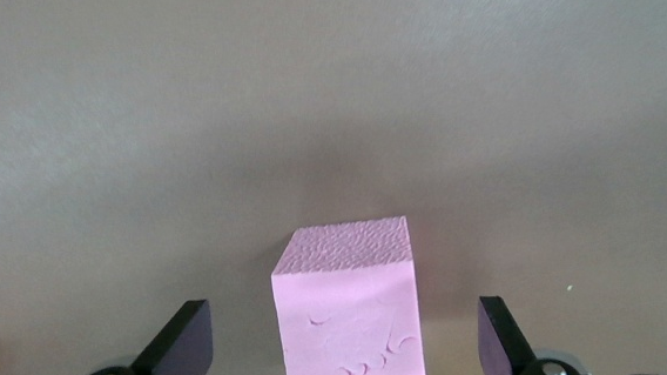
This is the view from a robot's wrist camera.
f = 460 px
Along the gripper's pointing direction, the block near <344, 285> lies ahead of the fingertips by 2.4 cm.
